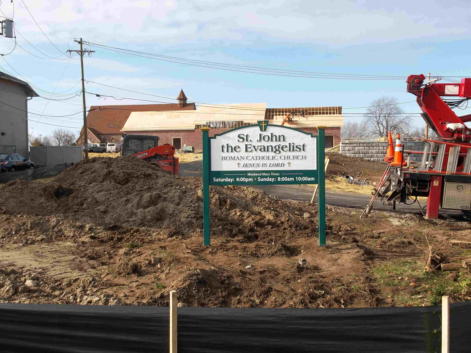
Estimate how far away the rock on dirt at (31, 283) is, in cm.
563.3
